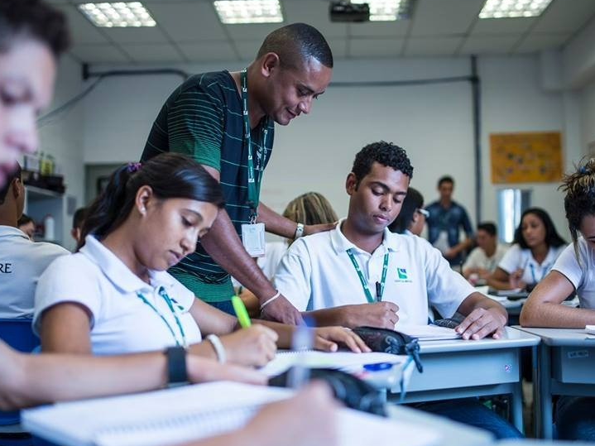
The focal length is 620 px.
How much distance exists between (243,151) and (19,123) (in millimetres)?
1326

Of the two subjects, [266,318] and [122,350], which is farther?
[266,318]

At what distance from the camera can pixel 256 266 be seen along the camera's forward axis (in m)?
1.68

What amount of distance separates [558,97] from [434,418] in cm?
688

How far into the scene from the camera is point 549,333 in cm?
188

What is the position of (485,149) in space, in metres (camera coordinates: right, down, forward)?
(2.09, -0.82, 6.87)

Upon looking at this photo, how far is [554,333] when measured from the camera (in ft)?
6.26

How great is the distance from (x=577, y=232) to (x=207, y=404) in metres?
1.84

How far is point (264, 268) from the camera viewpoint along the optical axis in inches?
142

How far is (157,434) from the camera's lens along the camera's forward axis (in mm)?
676

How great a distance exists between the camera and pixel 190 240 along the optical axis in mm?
1338

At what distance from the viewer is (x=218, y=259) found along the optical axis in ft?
5.56

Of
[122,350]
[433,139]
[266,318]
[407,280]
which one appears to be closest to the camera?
[122,350]

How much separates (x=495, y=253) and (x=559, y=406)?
4.45m

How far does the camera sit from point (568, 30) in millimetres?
6051

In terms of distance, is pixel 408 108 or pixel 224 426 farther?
pixel 408 108

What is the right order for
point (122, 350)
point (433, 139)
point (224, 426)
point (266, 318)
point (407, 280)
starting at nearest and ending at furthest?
point (224, 426) < point (122, 350) < point (266, 318) < point (407, 280) < point (433, 139)

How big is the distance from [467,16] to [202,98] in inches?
178

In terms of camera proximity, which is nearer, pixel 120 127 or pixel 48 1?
pixel 48 1

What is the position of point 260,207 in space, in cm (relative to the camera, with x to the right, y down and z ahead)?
(-14, -6, 238)

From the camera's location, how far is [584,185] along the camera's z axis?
212 centimetres

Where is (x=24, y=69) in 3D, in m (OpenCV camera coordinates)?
(-0.29, -0.17, 0.69)

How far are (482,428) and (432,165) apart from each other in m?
5.43
